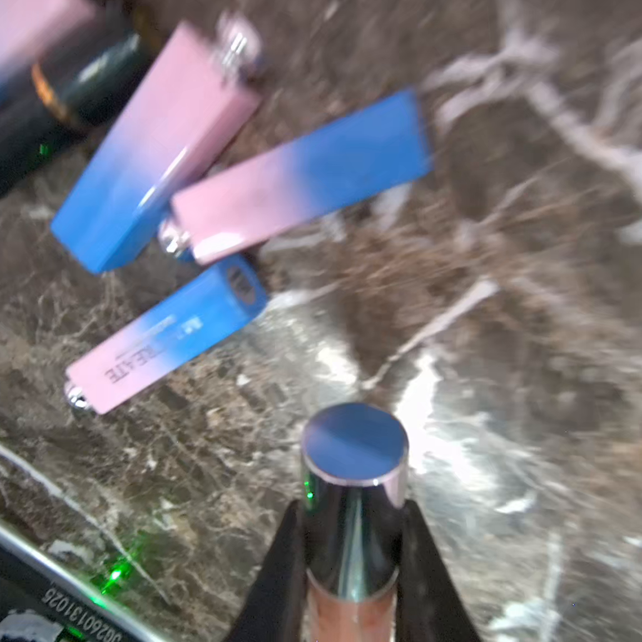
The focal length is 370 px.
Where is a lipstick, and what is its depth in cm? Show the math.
Location: (217, 304)
Edge pixels: (146, 312), (179, 365)
Apparent span = sqrt((179 - 146)**2 + (365 - 312)**2) = 62 px
Real span ~ 1.9 cm
Distance = focal length * real span / apparent span = 370 * 1.9 / 62 = 11.3 cm
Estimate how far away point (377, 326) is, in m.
0.128
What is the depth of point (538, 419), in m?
0.130
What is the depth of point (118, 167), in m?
0.103
